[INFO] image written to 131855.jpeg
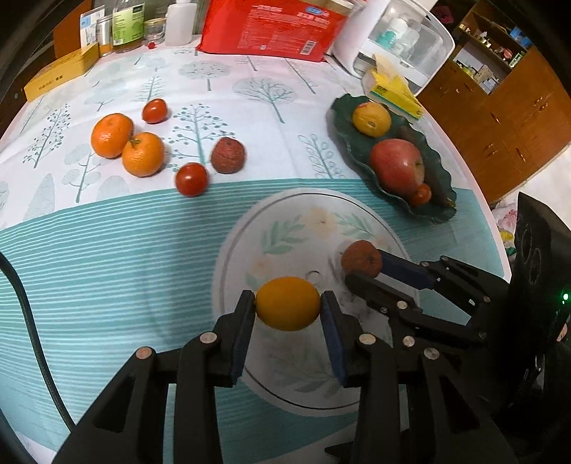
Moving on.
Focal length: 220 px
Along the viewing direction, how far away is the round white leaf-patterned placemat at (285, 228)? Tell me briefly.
18.4cm, roughly.
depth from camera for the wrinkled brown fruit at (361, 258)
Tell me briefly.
It's roughly 15.5cm from the lens.
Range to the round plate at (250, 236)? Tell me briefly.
Around 17.2cm.
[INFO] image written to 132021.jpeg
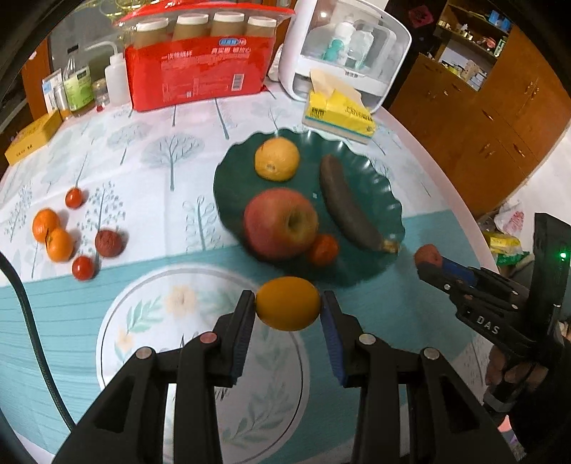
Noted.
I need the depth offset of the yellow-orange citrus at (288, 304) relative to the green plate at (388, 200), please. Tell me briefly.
Estimated -17.7cm.
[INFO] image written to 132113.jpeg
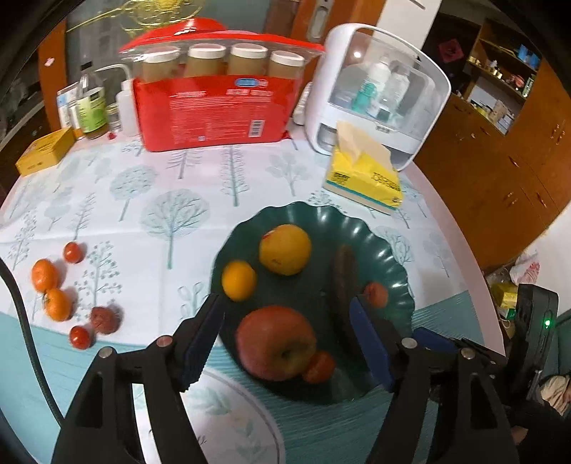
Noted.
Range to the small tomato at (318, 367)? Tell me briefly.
About 17.1cm from the camera.
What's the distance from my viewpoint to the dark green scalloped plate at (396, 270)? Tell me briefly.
About 26.7cm from the camera.
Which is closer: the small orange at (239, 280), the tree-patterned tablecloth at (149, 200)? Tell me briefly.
The small orange, by the look of it.
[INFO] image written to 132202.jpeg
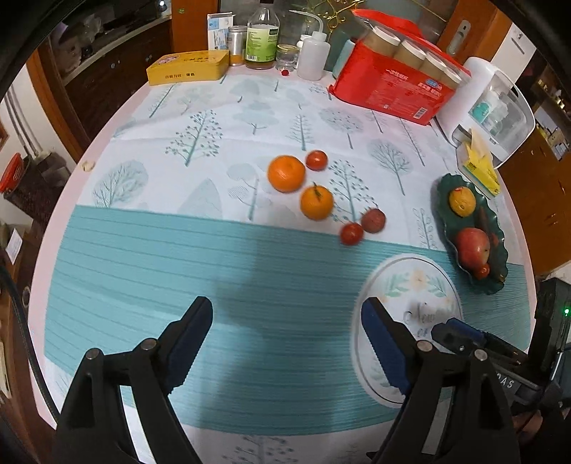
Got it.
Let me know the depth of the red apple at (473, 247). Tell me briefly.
Estimated at 22.7cm.
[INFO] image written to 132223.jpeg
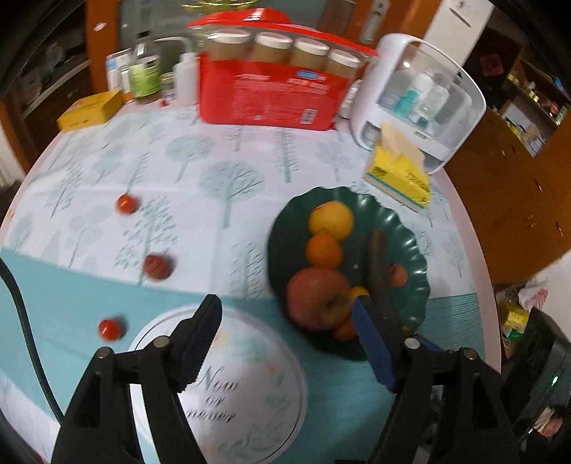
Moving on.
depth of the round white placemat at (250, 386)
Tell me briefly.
Approximately 19.4cm.
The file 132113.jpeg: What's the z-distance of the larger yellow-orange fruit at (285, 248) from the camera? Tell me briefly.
It's roughly 22.2cm from the lens.
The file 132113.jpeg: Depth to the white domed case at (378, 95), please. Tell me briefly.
Around 34.9cm.
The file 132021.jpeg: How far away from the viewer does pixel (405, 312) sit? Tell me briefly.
Estimated at 22.7cm.
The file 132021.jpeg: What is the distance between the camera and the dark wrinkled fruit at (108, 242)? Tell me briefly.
16.7cm or so.
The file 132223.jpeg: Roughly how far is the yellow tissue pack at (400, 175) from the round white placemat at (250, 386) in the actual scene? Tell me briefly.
Around 39.5cm, point to point.
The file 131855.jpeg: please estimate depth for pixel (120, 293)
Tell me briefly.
12.3cm or so.
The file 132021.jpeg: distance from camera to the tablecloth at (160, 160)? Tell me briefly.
Close to 26.0cm.
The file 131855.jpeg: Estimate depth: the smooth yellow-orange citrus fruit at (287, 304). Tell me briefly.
It's 10.7cm away.
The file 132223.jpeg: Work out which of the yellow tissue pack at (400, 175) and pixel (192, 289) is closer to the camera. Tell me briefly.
Pixel (192, 289) is nearer.
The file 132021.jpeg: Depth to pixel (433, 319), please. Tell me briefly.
Approximately 23.1cm.
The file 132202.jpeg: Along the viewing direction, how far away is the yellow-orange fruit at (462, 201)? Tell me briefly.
It's roughly 28.5cm from the lens.
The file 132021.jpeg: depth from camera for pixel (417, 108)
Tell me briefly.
Around 143.9cm.
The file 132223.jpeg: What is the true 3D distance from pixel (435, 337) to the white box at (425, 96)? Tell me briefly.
49.4cm or so.
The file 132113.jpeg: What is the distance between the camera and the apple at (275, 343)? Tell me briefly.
The camera is 15.0cm from the apple at (275, 343).
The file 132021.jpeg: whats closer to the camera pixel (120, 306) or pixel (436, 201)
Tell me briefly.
It looks like pixel (120, 306) is nearer.
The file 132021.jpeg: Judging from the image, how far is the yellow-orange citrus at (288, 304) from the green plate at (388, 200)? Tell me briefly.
Close to 24.6cm.
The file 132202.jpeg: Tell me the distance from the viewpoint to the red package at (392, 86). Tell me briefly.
32.6cm or so.
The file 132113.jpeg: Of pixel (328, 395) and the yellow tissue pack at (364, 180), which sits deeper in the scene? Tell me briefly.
It's the yellow tissue pack at (364, 180).
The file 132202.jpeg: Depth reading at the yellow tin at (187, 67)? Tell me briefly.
It's 32.9cm away.
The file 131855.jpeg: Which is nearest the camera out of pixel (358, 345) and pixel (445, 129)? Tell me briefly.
Pixel (358, 345) sits closer.
